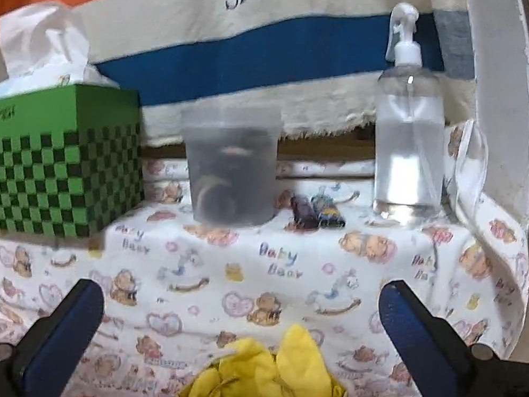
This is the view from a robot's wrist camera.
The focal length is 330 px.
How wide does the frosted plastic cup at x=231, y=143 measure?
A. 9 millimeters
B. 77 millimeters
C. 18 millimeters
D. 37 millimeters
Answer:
B.
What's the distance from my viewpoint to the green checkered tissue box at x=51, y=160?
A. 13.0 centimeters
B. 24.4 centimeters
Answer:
B.
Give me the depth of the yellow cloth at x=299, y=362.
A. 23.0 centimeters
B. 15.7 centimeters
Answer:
A.
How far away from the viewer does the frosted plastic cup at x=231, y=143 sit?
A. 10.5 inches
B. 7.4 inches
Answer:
A.
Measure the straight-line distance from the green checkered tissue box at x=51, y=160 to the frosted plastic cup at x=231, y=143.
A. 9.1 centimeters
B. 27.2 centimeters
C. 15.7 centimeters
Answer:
C.
